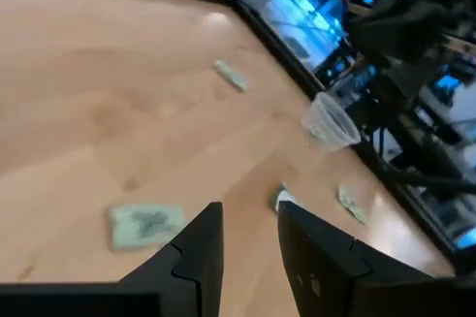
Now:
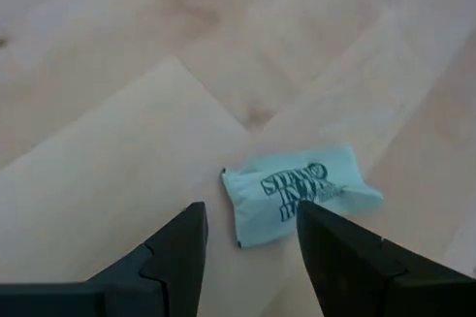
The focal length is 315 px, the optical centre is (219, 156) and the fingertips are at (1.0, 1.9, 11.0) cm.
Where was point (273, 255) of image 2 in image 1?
[131, 254]
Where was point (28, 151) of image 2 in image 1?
out of view
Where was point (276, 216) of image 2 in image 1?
[134, 234]
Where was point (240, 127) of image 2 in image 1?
[119, 190]
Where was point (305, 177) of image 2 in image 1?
[153, 219]
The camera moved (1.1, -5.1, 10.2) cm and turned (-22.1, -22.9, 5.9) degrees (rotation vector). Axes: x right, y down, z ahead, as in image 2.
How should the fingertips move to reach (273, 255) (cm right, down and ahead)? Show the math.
Same point in image 1: (131, 254)
Lens distortion: small
Corrected for the turn = (131, 254) rotated by (22.1, 22.9, -5.9) degrees = (265, 129)
Shift in y = 129 - 255 = -126 px
Pixels from centre = 129 - 156 = -27 px
Depth = (focal length * move down - pixels from centre * move ahead) / shift = (315 * (-5.1) - (-27) * 10.2) / (-126) = (-1606.5 - (-275.4)) / (-126) = -1331.1 / (-126) = 10.6 cm
Right of the camera = (x - centre x) * depth / focal length = (273 - 219) * 10.6 / 315 = 1.8 cm
Down from the camera = (y - centre y) * depth / focal length = (255 - 156) * 10.6 / 315 = 3.3 cm
Offset = (right, down, depth) - fingertips = (1.8, 3.3, 10.6) - (1.0, 1.9, 11.0) = (0.8, 1.4, -0.4) cm
Between the fingers? maybe
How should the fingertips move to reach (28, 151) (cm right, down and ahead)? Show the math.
Same point in image 1: out of view, so can't triangulate
Estimated depth ~ 9.8 cm
Right of the camera = (x - centre x) * depth / focal length = (28 - 219) * 9.8 / 315 = -5.9 cm
Down from the camera = (y - centre y) * depth / focal length = (151 - 156) * 9.8 / 315 = -0.2 cm
Offset = (right, down, depth) - fingertips = (-5.9, -0.2, 9.8) - (1.0, 1.9, 11.0) = (-6.9, -2.1, -1.2) cm
Between the fingers? no
